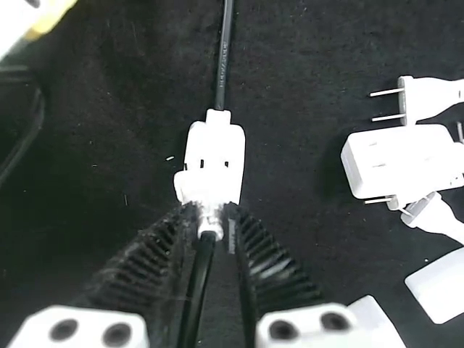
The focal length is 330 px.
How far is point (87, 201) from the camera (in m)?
0.186
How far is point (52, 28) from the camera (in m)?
0.152
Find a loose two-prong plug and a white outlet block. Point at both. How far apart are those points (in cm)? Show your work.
Loose two-prong plug: pixel (424, 98), depth ≈ 15.6 cm
White outlet block: pixel (395, 162), depth ≈ 15.4 cm
Offset across the image ≈ 3.4 cm
Depth offset = 15.6 - 15.4 = 0.2 cm
Total distance = sqrt(offset across the image^2 + depth offset^2) = sqrt(3.4^2 + 0.2^2) = 3.4 cm
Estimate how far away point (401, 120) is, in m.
0.167
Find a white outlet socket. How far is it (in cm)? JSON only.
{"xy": [214, 159], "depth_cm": 15.4}
